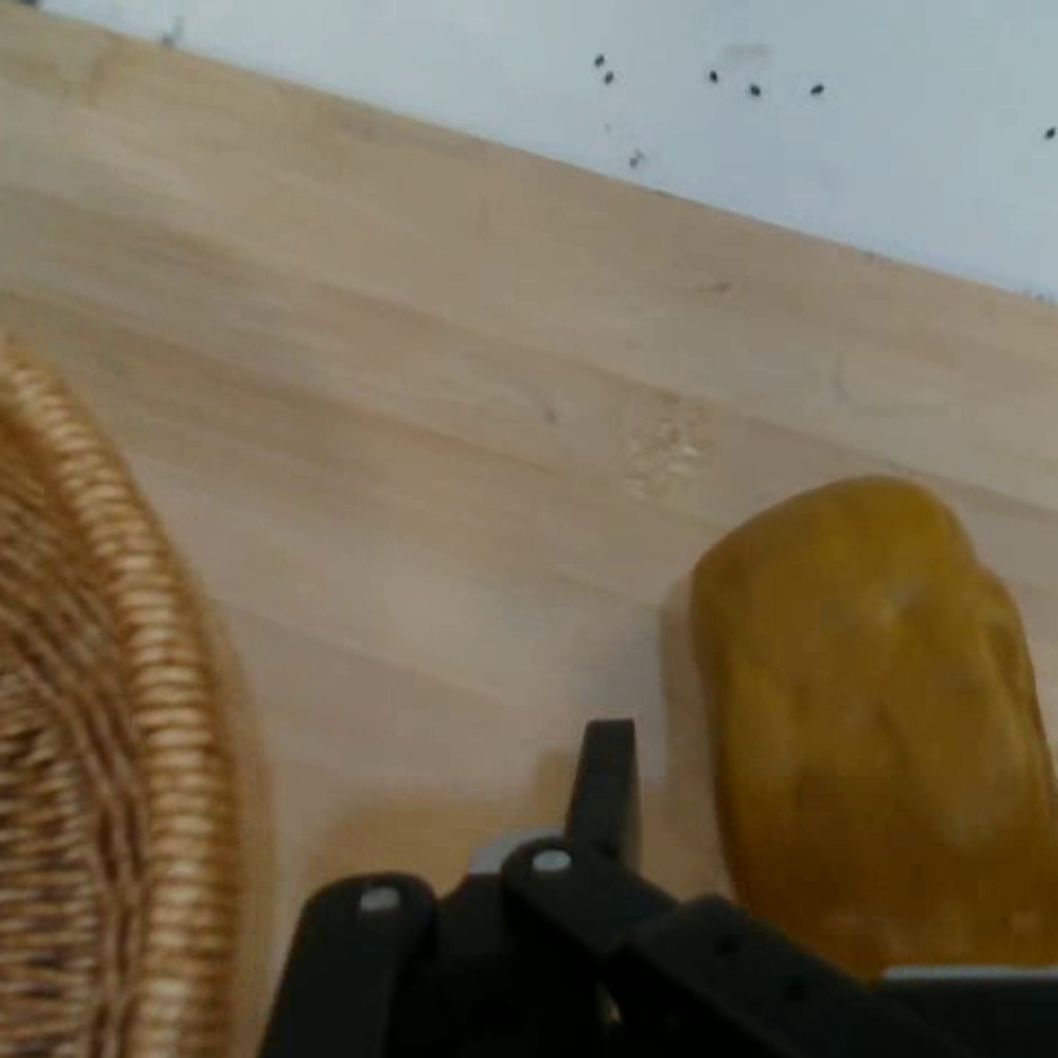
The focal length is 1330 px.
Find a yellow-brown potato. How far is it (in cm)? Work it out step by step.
Position in the image: (889, 717)
Edge pixels: (712, 781), (1037, 700)
Size in the image = √((1037 − 712)² + (781 − 700)²) = 335 px
Actual size ≈ 5.2 cm
Depth = focal length × actual size ÷ size in the image = 1330 × 5.2 ÷ 335 = 20.6 cm
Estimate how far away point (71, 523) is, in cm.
18.7
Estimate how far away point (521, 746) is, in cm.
25.3
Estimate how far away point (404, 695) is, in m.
0.257
